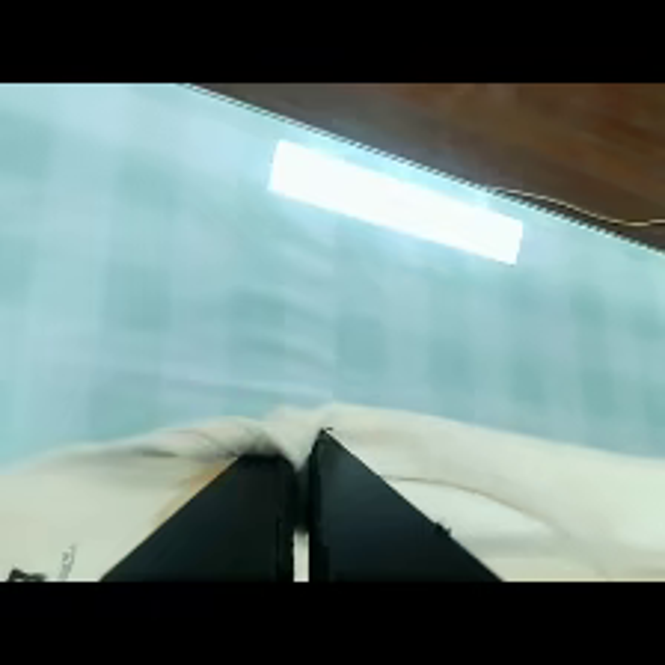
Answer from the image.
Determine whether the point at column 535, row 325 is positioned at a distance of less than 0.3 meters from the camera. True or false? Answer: False.
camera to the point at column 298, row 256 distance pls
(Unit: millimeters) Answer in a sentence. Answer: The point at column 298, row 256 has a depth from the camera of 490 millimeters.
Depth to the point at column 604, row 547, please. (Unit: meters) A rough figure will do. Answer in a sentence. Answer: The camera sees the point at column 604, row 547 at a depth of 0.54 meters.
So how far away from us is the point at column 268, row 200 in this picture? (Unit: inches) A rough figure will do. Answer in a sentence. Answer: In camera coordinates, the point at column 268, row 200 has a depth of 19 inches.
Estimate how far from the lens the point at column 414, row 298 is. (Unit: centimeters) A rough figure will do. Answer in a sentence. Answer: Seen from the camera, the point at column 414, row 298 lies at a depth of 53 centimeters.
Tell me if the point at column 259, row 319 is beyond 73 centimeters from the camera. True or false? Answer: False.
